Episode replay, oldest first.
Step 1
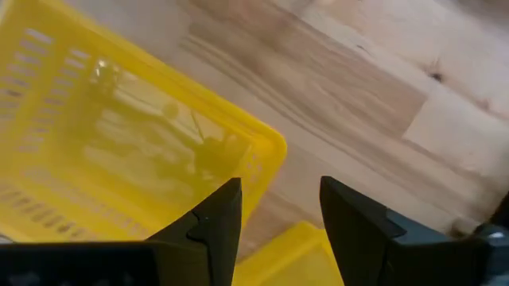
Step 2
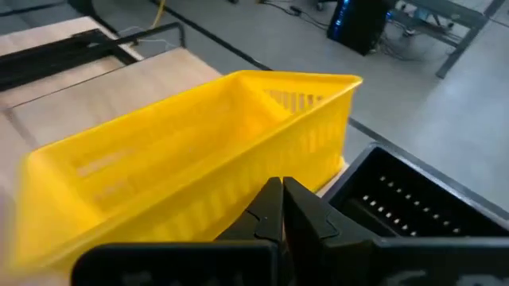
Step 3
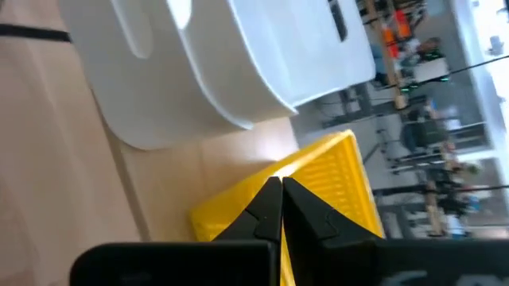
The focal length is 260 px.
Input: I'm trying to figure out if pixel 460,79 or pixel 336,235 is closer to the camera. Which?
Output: pixel 336,235
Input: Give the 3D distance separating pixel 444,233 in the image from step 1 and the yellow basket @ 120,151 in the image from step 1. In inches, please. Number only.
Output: 9.7
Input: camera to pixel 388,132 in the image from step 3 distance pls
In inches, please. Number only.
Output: 134.6
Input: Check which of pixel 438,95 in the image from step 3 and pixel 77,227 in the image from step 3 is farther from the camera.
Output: pixel 438,95 in the image from step 3
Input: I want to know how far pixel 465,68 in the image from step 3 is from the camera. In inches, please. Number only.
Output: 119.2
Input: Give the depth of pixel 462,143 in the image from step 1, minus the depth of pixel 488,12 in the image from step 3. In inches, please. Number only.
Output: -108.2
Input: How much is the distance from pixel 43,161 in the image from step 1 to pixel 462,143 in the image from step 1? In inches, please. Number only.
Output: 12.0
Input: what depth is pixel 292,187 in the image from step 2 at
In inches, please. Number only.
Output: 3.6
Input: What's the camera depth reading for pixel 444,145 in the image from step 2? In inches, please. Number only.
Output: 67.2
